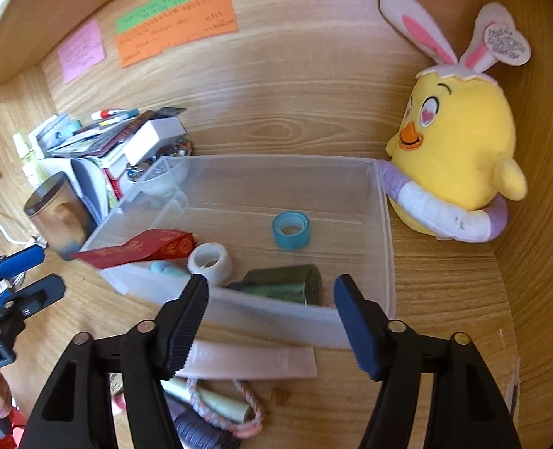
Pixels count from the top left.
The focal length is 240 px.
farther object (the blue tape roll at (291,230) | the spot at (253,416)): The blue tape roll at (291,230)
which farther the yellow plush chick at (455,149) or the white tape roll at (210,263): The white tape roll
the spot at (377,182) depth: 7.5 in
greater camera distance (the pink strip at (251,361), the red packet at (139,249)): The red packet
the white tape roll at (210,263) / the blue tape roll at (291,230) distance: 3.5 in
3D dist the yellow plush chick at (455,149) to the pink strip at (251,361): 8.9 in
